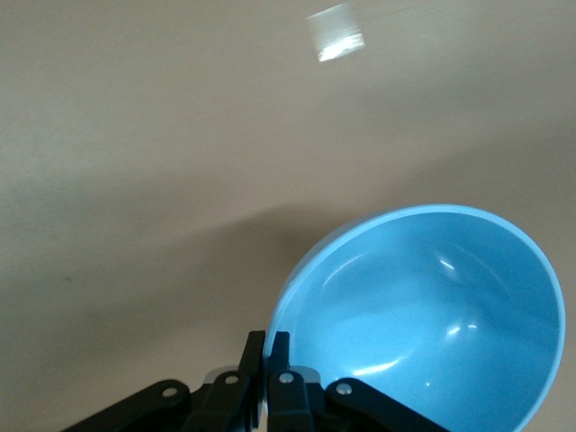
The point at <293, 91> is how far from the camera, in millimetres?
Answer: Looks like 233 millimetres.
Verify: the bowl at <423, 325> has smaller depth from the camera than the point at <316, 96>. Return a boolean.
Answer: true
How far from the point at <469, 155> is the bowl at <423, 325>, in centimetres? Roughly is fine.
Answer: Straight line: 15 centimetres.
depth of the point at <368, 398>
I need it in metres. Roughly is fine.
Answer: 0.10 metres from the camera.
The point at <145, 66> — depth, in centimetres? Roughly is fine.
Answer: Looks like 22 centimetres.
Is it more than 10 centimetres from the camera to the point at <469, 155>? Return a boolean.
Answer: true
